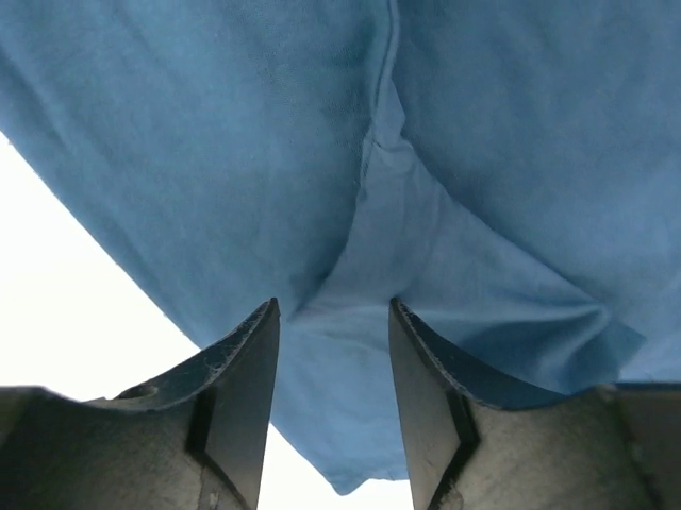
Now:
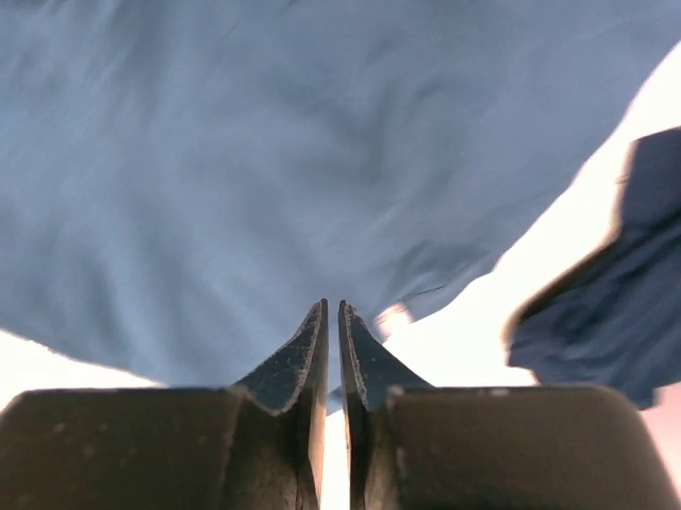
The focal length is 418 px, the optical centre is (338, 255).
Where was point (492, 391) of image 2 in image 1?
on the gripper
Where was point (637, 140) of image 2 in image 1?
out of view
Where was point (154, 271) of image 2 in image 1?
hidden
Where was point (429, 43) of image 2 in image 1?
out of view
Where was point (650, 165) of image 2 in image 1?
out of view
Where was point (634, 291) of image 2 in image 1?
out of view
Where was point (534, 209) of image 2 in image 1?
out of view
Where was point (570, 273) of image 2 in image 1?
out of view
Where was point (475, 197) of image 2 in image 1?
out of view
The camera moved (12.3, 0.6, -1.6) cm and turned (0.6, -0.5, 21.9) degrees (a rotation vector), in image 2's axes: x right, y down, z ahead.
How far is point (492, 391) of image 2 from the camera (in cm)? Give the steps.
Same point in image 1: it moves with the camera, so can't triangulate
Depth by eye ≈ 3.4 cm
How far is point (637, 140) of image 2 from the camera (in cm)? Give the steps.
Same point in image 1: out of view, so can't triangulate
Depth by eye ≈ 24.6 cm
